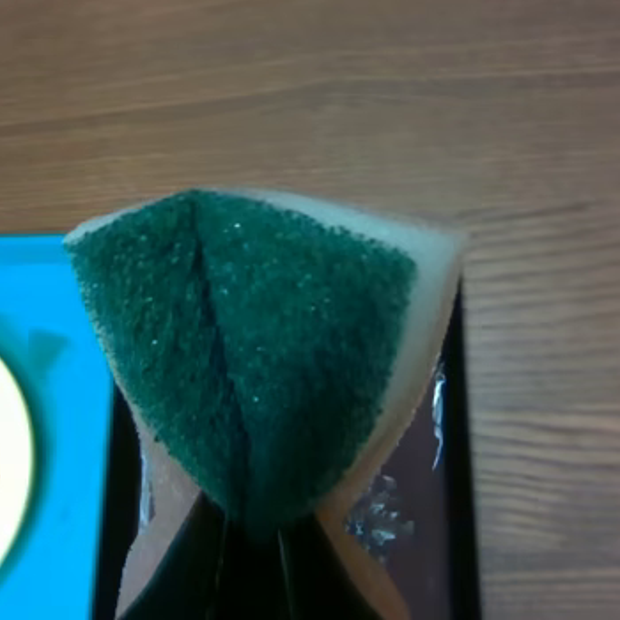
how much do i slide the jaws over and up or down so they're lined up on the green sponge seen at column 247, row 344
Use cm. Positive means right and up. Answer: 0.0, 3.1
